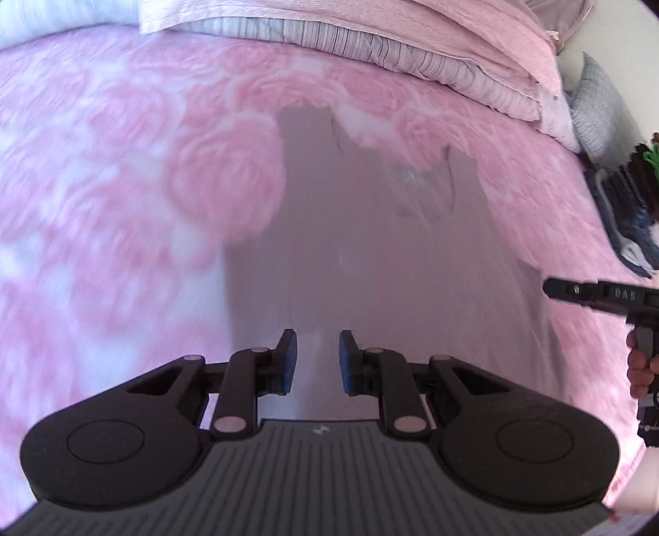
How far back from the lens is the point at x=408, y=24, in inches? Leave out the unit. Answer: 14.6
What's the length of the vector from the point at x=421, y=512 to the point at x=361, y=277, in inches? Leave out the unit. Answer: 8.1
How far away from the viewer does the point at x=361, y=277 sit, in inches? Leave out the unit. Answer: 9.4
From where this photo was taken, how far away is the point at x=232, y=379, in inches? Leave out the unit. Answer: 3.2
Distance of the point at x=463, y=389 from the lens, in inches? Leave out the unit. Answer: 2.8
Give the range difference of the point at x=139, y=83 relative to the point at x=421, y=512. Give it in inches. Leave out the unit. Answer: 9.1
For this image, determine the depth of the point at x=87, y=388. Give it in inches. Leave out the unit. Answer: 5.4
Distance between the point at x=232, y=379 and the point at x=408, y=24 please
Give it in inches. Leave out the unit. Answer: 21.0
